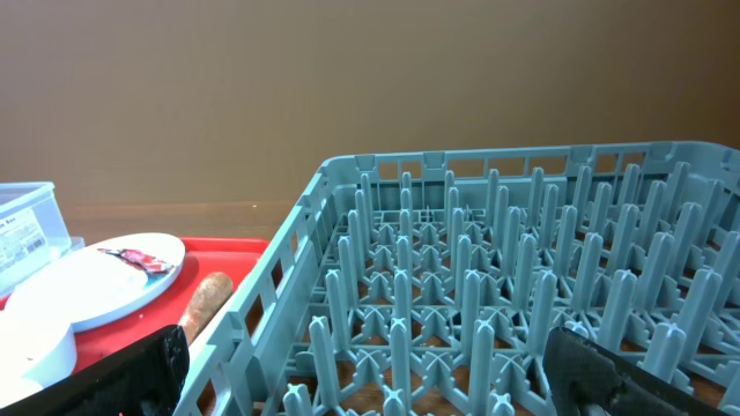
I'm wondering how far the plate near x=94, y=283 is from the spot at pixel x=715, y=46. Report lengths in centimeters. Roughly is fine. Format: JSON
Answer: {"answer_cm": 85}
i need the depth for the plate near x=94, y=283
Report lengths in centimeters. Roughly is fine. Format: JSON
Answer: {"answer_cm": 45}
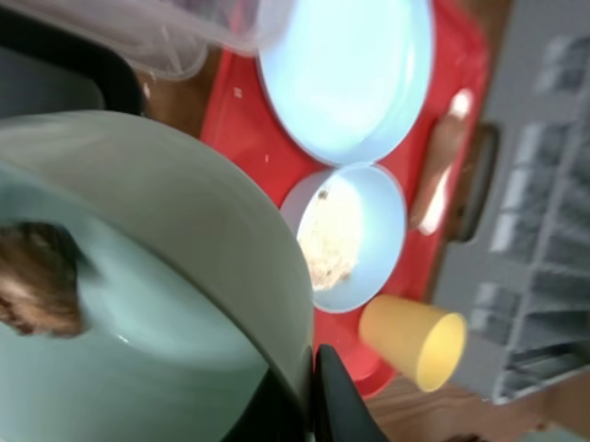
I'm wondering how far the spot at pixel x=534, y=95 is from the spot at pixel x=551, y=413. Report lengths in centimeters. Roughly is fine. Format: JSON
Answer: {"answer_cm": 85}
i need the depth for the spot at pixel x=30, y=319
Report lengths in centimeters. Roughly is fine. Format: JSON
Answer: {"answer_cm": 11}
